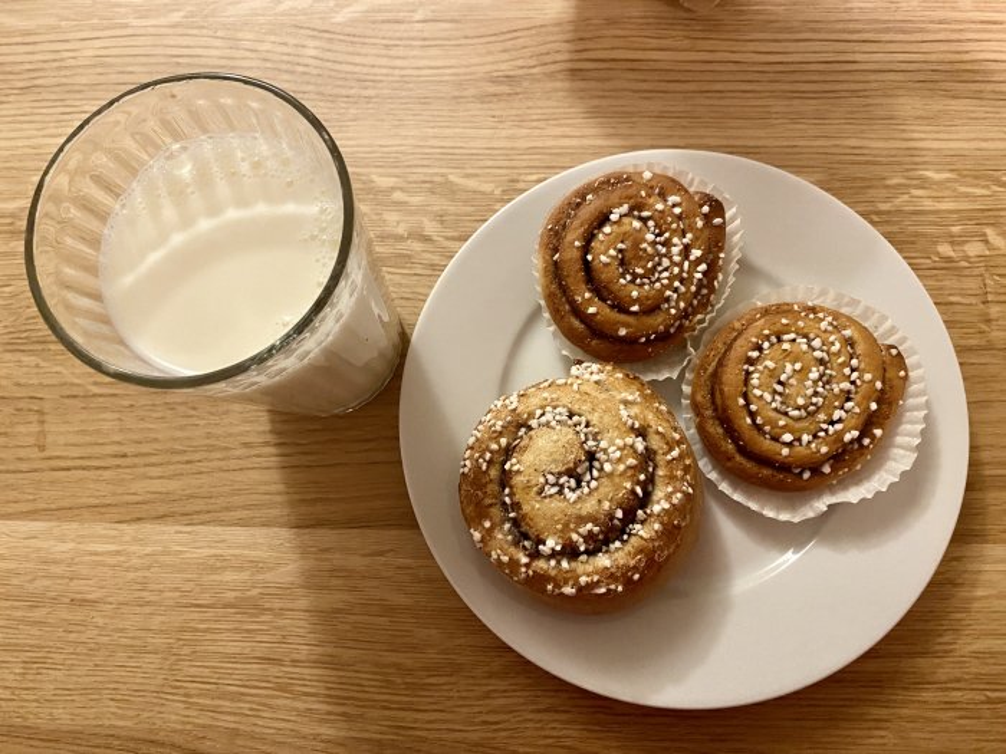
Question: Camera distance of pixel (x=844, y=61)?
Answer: I'd say 0.492 m.

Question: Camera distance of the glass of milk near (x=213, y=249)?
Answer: I'd say 0.412 m.

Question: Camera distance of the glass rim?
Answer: I'd say 0.378 m.

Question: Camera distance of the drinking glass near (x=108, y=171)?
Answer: I'd say 0.419 m.

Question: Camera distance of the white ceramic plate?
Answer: I'd say 0.448 m.

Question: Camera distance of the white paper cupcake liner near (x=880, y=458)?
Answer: I'd say 0.445 m.

